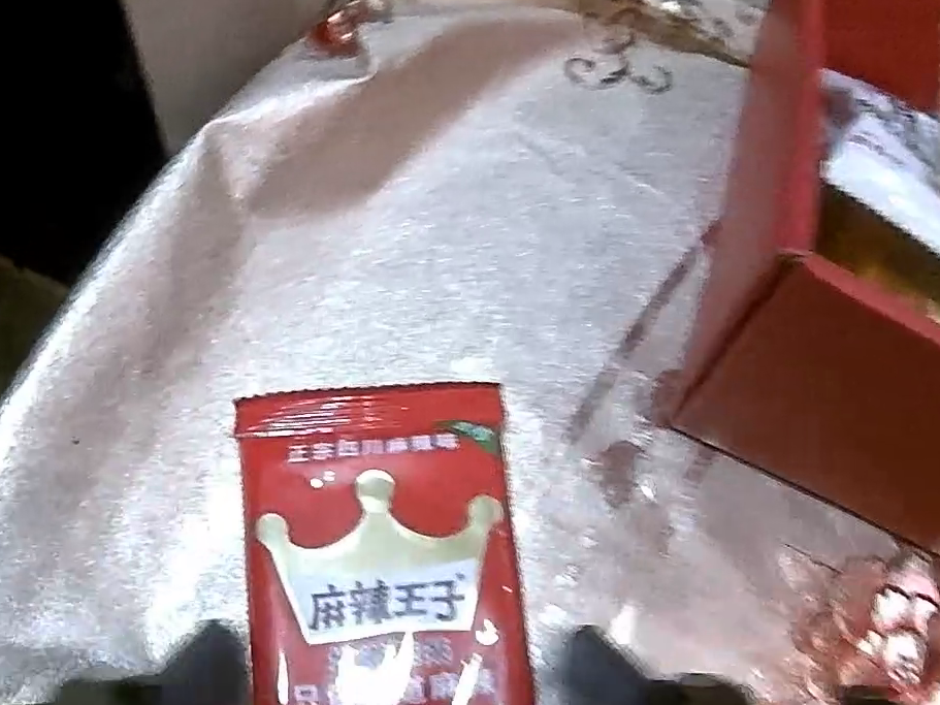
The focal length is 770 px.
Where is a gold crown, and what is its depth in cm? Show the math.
Position in the image: (384, 579)
Edges: (274, 564), (486, 543)
Apparent size = √((486 - 274)² + (564 - 543)²) = 213 px
Physical size ≈ 4.4 cm
Depth = focal length · physical size / apparent size = 770 · 4.4 / 213 = 15.9 cm
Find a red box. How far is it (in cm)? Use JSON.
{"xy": [814, 374], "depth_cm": 13.9}
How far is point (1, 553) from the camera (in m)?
0.15
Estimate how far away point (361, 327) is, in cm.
18.7
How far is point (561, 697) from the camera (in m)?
0.16
